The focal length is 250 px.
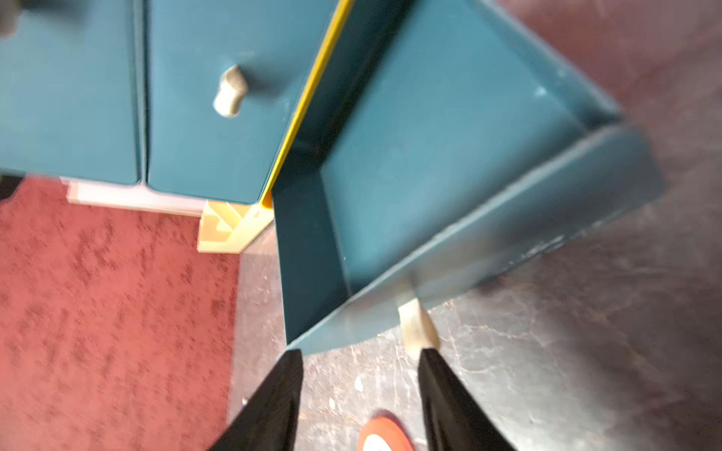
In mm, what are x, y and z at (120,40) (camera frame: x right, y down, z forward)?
(-103, -74, 111)

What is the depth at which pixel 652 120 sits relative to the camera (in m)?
0.085

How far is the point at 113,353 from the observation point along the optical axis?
20.45 inches

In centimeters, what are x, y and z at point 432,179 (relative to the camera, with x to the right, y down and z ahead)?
(4.2, -2.1, 14.0)

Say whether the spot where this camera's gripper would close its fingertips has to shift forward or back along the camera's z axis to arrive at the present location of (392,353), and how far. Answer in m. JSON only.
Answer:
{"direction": "forward", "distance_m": 0.077}

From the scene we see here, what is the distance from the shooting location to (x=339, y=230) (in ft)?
0.718

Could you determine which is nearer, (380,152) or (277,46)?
(277,46)

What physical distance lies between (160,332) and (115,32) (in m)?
0.652

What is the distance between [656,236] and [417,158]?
0.099 metres

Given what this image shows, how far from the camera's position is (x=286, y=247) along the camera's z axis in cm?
19.5

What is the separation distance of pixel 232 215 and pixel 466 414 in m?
0.508

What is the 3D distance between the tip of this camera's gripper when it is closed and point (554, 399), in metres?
0.078

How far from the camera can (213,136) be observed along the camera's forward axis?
154 mm

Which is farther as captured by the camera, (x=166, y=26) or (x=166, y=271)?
(x=166, y=271)

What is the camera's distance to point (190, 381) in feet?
1.896

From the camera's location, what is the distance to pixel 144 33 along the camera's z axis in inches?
4.35

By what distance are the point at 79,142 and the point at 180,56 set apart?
3.13 inches

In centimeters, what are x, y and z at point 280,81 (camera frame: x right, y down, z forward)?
(-4.1, -7.1, 13.9)

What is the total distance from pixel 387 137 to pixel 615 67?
108mm

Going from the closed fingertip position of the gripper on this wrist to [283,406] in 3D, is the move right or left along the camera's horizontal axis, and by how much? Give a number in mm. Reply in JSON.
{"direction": "left", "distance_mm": 25}

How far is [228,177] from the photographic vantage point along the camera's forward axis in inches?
7.09

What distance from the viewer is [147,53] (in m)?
0.116

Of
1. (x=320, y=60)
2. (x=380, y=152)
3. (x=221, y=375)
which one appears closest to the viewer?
(x=320, y=60)

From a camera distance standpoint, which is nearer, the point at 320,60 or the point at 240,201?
the point at 320,60

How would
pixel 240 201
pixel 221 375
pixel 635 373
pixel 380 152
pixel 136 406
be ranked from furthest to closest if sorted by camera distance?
pixel 221 375 > pixel 136 406 > pixel 240 201 > pixel 380 152 > pixel 635 373

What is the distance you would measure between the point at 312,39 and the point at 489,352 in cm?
16.7

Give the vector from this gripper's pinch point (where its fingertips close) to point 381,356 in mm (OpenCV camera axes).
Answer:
(18, 40, 85)
